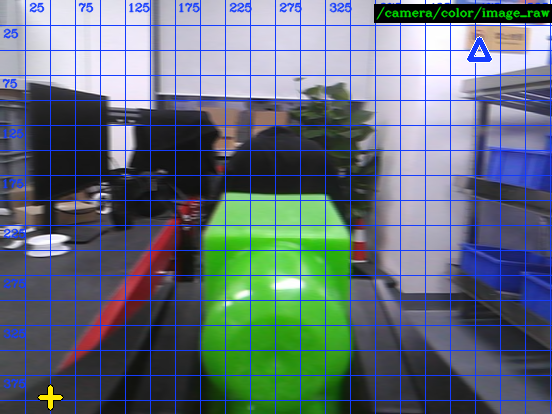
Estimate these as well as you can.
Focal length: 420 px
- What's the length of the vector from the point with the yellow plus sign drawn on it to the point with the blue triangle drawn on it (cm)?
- roughly 312 cm
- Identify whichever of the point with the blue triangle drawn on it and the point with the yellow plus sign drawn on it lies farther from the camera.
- the point with the blue triangle drawn on it
